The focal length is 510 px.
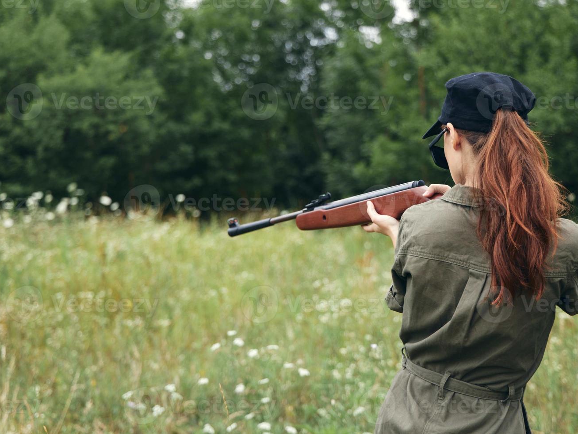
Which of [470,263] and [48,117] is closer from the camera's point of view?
[470,263]

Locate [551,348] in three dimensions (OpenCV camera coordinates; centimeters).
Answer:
(212, 106, 410)

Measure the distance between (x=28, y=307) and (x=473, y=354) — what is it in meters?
4.54

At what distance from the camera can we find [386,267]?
7157 millimetres

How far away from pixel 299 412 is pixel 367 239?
600cm

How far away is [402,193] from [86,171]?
1844 centimetres

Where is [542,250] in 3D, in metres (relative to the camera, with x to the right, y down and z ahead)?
(0.71, 0.09, 1.41)

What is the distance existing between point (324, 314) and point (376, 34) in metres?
17.6

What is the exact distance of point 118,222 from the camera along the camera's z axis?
28.7ft

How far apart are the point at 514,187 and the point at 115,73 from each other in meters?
20.0

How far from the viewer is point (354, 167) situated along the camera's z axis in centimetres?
1926

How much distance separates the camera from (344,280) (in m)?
6.29

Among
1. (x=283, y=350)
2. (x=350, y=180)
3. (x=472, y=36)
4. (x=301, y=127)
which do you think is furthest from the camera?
(x=301, y=127)

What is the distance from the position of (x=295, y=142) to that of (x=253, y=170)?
142 inches

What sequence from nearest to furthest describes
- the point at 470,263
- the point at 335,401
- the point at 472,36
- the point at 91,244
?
1. the point at 470,263
2. the point at 335,401
3. the point at 91,244
4. the point at 472,36

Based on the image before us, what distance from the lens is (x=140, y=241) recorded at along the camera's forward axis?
22.9ft

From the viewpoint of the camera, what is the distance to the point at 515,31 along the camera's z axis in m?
12.6

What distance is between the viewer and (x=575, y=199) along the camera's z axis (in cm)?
1316

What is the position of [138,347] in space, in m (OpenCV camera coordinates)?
(-1.35, 1.17, 4.56)

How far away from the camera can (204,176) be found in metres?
25.9

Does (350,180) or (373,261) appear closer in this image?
(373,261)

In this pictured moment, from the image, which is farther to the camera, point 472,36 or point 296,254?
point 472,36

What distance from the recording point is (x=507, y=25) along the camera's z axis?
1269 cm
